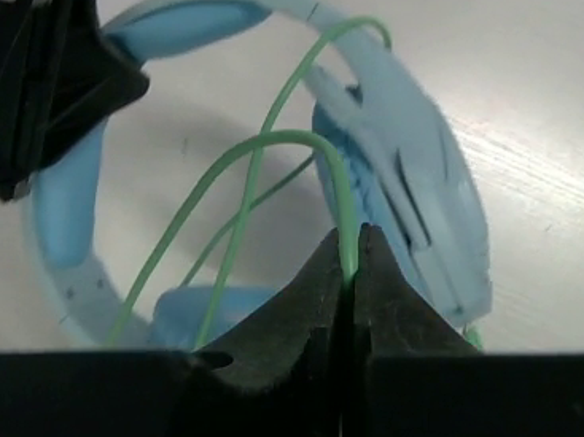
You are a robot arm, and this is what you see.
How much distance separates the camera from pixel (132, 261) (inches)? Maybe 16.6 inches.
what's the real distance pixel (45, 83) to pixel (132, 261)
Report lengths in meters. 0.211 meters
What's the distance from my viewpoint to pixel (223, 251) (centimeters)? Its depth is about 41.8 centimeters.
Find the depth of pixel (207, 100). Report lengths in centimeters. Close to 42.7 centimeters.
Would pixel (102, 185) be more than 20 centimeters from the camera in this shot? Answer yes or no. yes
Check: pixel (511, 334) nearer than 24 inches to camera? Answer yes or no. yes
